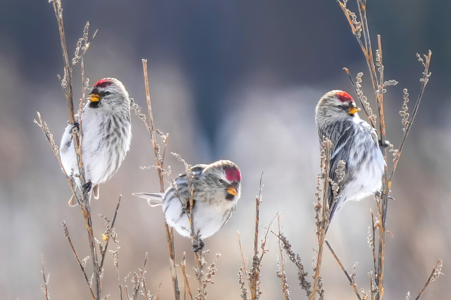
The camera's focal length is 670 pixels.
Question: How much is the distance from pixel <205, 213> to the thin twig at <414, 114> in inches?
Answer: 6.0 inches.

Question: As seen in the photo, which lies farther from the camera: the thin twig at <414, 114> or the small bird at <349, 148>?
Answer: The small bird.

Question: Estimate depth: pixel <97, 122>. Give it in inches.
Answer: 20.9 inches.

